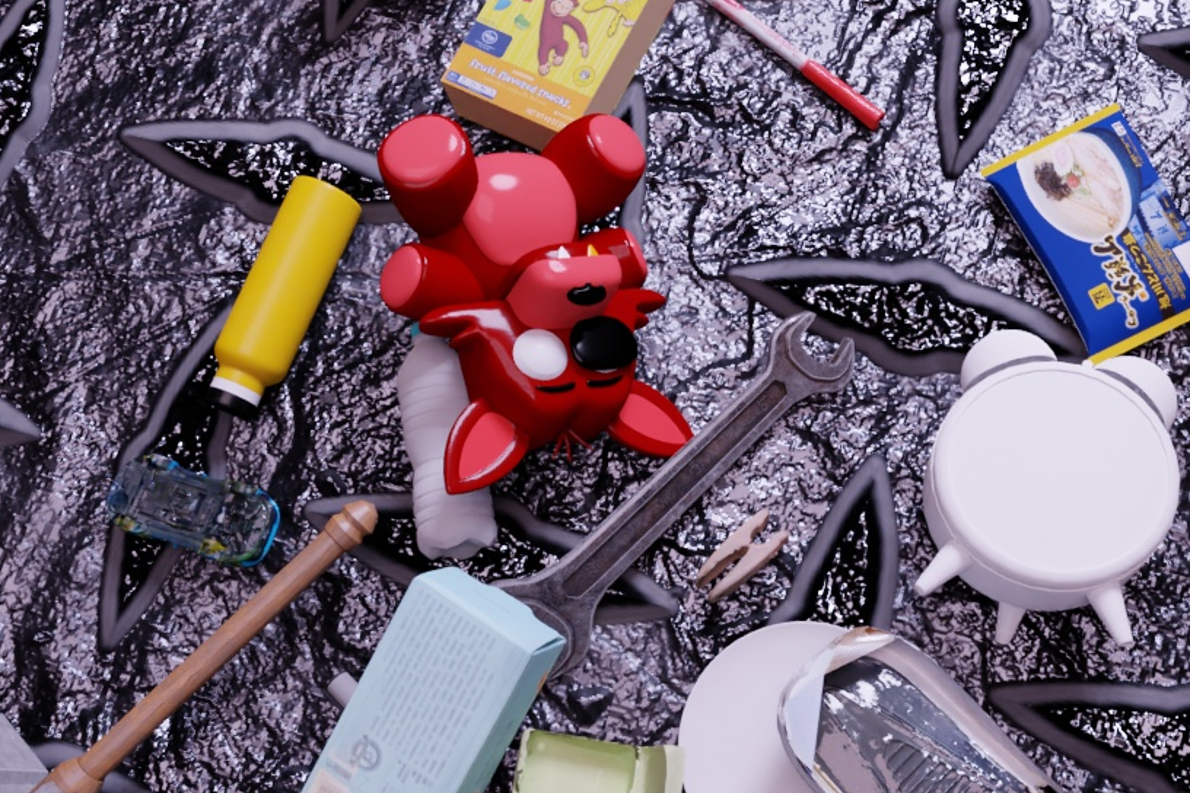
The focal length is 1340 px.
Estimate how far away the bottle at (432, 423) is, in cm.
75.9
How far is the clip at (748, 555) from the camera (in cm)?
73.9
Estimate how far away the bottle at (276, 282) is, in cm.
78.9
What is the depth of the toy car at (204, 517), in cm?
77.0
